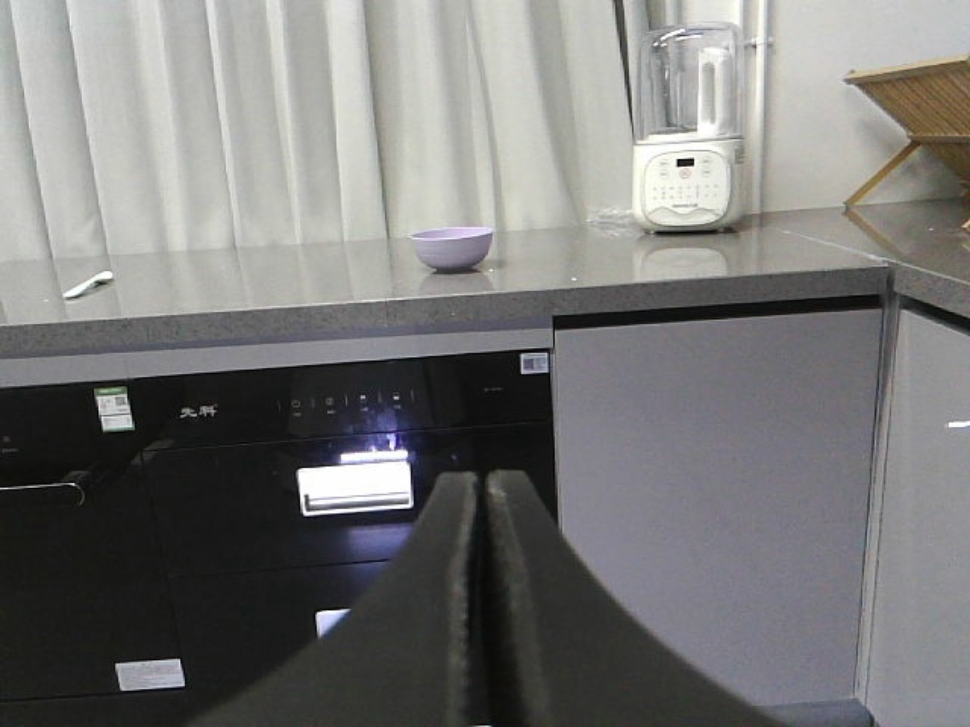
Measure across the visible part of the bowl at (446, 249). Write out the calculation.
True size ≈ 11.1 cm
Endpoints: (416, 249), (488, 249)
Size in the image = 488 - 416 = 72 px
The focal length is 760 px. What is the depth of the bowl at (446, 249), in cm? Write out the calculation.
Depth = focal length * true size / size in the image = 760 * 11.1 / 72 = 117.2 cm
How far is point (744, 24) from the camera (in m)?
1.520
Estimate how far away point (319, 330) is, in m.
1.030
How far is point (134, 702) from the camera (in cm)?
119.7
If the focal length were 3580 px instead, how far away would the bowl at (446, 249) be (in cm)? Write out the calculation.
Depth = focal length * true size / size in the image = 3580 * 11.1 / 72 = 551.9 cm
